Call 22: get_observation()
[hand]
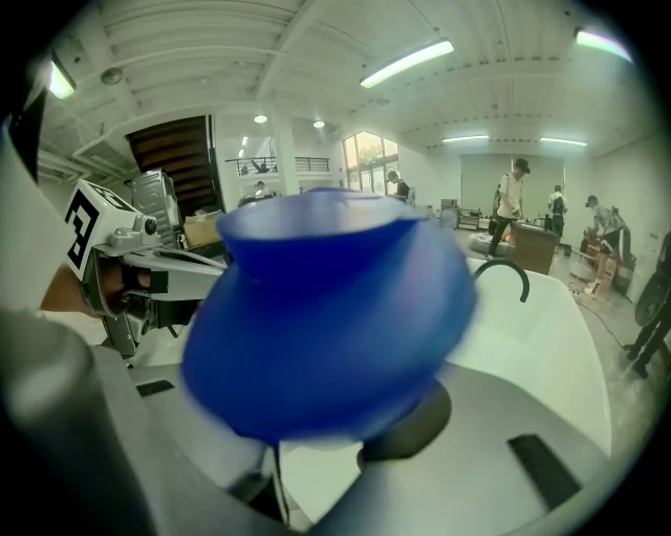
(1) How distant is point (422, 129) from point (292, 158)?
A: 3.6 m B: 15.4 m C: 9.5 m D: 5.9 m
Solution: A: 3.6 m
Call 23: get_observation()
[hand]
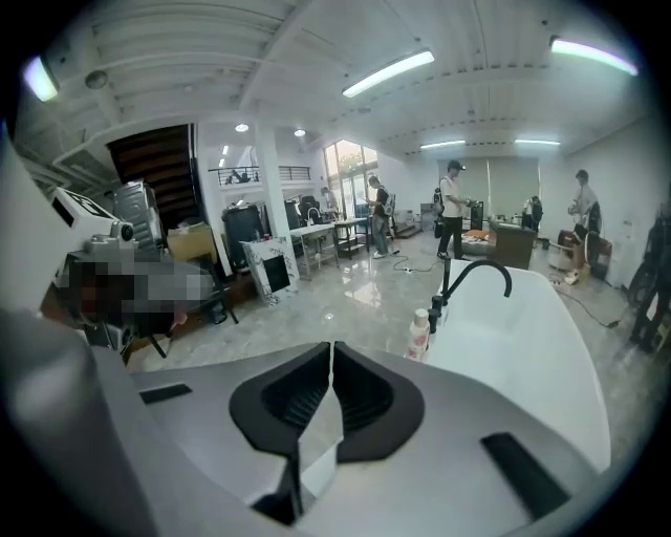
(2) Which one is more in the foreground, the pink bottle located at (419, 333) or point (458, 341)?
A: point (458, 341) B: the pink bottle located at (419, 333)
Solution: B: the pink bottle located at (419, 333)
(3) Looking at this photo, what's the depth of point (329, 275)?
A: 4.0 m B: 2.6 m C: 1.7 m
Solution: B: 2.6 m
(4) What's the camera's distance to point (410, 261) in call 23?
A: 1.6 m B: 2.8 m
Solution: B: 2.8 m
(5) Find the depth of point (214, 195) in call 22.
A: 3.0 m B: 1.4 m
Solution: A: 3.0 m
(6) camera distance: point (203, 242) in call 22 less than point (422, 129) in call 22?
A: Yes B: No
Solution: A: Yes
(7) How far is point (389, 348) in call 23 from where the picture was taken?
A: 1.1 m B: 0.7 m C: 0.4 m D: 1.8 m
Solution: A: 1.1 m
